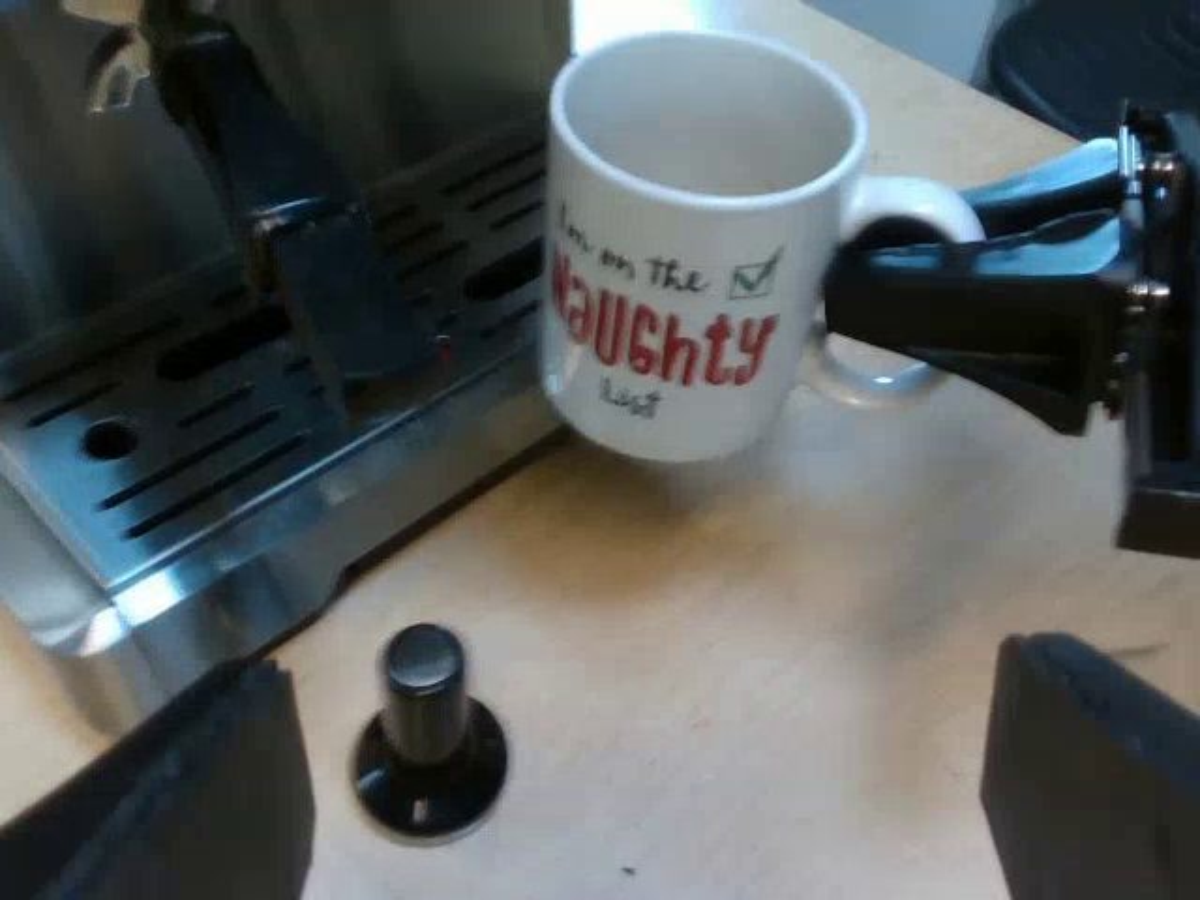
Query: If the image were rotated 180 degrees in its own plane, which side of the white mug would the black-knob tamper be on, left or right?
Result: right
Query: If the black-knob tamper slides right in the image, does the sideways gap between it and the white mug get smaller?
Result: yes
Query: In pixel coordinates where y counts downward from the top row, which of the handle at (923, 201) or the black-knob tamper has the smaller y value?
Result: the handle
